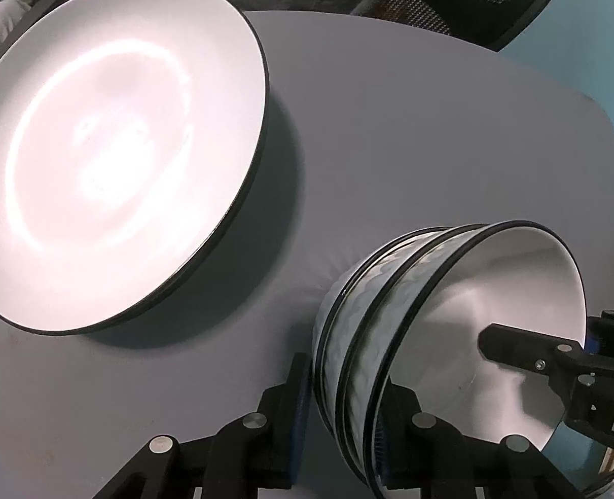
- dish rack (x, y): no dish rack visible
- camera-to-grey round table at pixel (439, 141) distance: 7.1 inches
